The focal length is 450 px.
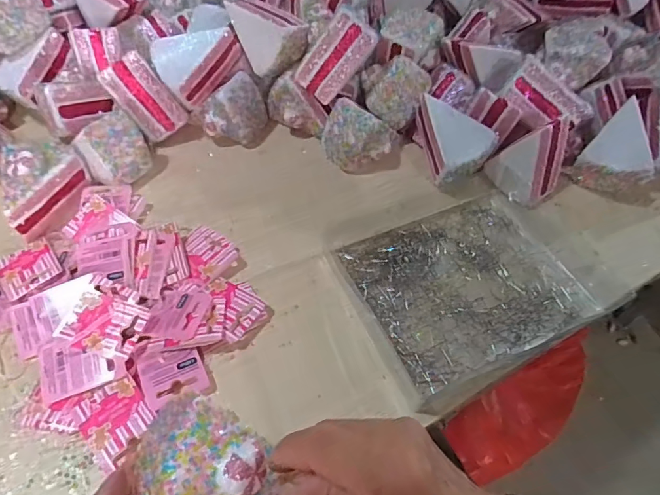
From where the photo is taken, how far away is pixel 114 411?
0.331 m

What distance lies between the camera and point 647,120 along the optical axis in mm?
523

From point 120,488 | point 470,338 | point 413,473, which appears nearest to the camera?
point 413,473

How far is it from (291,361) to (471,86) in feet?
1.238

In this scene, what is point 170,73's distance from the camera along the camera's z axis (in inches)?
18.97

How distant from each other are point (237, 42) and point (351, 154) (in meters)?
0.186

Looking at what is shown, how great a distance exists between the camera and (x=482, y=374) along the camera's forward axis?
14.84 inches

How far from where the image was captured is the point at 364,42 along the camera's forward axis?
47.5cm

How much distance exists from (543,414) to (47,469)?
1.156 meters

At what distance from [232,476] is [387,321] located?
199mm

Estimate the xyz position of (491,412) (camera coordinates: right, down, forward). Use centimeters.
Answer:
(38.9, 39.7, 109.2)

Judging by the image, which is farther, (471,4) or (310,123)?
(471,4)

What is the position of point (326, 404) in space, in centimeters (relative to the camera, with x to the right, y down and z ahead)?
(-0.3, 12.3, 35.4)

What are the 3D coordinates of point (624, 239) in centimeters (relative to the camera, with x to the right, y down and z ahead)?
(32.9, -0.9, 50.5)

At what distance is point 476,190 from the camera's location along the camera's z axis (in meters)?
0.491

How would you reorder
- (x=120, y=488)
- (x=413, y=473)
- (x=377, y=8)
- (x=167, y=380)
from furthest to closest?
(x=377, y=8) > (x=167, y=380) > (x=120, y=488) > (x=413, y=473)

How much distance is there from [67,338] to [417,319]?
0.286 metres

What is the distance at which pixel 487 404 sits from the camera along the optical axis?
3.569ft

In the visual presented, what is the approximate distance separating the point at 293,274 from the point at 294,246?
32 mm

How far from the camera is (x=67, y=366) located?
1.134 feet

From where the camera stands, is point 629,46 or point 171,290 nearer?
point 171,290

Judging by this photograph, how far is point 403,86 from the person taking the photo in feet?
1.648

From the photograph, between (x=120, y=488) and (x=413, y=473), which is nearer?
(x=413, y=473)
